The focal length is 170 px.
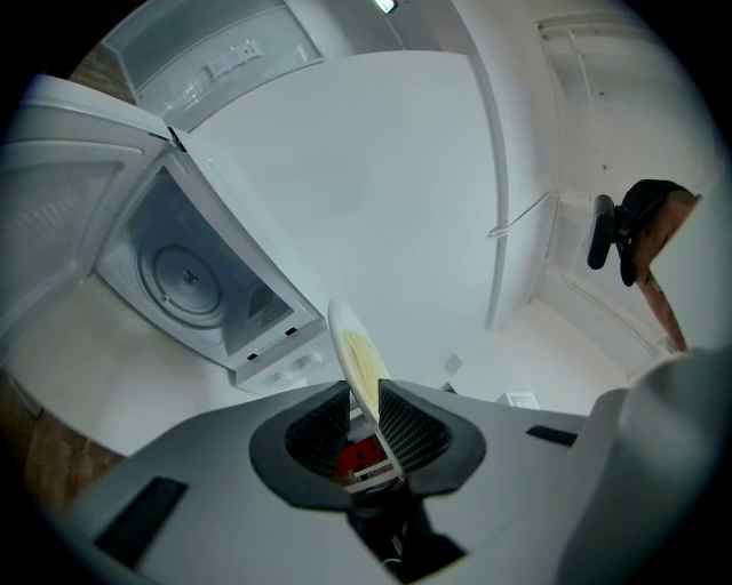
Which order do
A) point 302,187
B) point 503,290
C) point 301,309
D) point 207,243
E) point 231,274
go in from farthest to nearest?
point 503,290, point 302,187, point 231,274, point 207,243, point 301,309

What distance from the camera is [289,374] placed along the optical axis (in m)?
0.330

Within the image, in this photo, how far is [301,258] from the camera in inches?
24.46

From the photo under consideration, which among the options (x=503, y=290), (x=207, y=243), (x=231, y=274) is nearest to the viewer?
(x=207, y=243)

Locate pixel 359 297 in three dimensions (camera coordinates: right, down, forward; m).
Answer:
(-0.029, 0.013, 0.830)

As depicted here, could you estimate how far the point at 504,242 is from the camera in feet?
3.360

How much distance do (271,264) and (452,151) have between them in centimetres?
88.3

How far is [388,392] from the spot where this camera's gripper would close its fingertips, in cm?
1.7

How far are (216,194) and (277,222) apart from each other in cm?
41.2

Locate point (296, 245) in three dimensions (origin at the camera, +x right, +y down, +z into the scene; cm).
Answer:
(-24.9, -18.2, 58.9)

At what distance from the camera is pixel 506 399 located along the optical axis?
153 mm

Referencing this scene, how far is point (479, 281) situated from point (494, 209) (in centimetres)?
55.2

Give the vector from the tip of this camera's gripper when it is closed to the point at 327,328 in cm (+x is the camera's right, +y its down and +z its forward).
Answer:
(-7.7, 0.8, 19.7)

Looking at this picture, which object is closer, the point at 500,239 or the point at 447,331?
the point at 500,239

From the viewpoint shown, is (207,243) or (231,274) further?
(231,274)

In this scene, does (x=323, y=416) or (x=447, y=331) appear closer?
(x=323, y=416)

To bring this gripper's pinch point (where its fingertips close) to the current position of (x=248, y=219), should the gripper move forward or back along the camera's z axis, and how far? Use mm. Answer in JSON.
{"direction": "forward", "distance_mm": 91}

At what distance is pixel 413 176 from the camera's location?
1.996ft

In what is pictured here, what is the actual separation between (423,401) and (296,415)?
61 mm

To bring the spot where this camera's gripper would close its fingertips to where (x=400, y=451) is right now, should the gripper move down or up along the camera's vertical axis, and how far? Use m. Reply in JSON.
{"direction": "down", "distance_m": 0.041}

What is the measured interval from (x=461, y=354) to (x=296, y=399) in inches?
86.66

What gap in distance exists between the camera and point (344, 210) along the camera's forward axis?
1.936ft

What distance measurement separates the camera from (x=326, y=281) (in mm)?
715

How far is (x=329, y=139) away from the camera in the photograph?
0.443 m

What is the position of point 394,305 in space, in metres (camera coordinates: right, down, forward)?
(0.159, 0.059, 0.955)

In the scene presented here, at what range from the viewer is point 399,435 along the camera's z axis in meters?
0.084

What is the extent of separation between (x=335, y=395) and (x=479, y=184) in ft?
3.689
